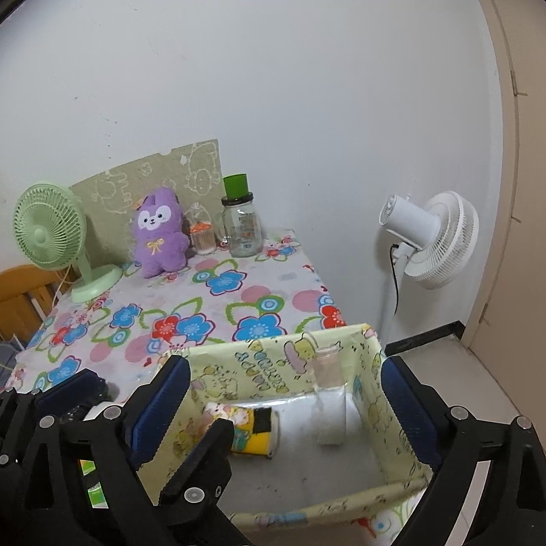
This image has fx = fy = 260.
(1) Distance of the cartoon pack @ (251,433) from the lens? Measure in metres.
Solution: Approximately 0.210 metres.
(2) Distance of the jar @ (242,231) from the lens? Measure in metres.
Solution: Approximately 0.559 metres.
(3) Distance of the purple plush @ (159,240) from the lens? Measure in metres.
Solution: Approximately 0.548 metres.
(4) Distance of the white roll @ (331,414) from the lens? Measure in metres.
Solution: Approximately 0.206 metres.
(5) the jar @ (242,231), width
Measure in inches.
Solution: About 3.0 inches, judging by the image.
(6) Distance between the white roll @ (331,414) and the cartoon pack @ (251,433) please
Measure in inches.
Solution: That's roughly 2.9 inches.
